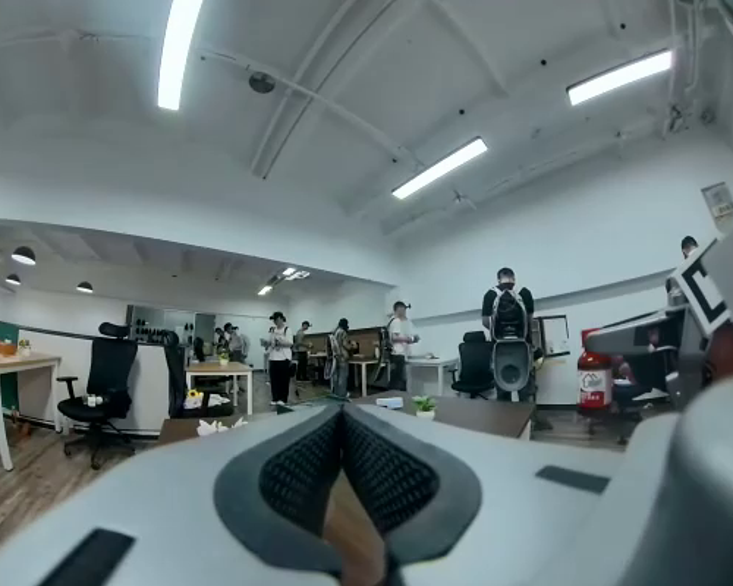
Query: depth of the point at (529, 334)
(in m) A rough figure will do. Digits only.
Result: 1.77
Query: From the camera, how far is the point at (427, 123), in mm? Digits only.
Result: 2221
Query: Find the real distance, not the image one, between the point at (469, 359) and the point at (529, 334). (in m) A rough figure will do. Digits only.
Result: 1.47
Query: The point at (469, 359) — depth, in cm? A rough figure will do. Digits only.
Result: 310
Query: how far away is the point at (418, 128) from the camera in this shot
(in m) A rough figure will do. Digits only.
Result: 2.29
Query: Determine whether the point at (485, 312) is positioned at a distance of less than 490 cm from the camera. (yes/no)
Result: Yes.
